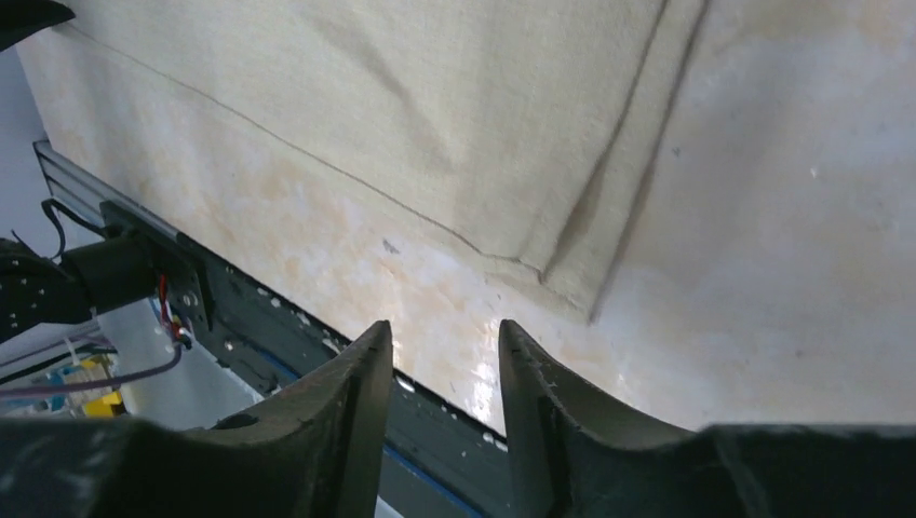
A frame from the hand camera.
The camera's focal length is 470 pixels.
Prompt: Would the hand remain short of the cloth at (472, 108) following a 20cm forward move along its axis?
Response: no

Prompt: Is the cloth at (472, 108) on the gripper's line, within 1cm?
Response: no

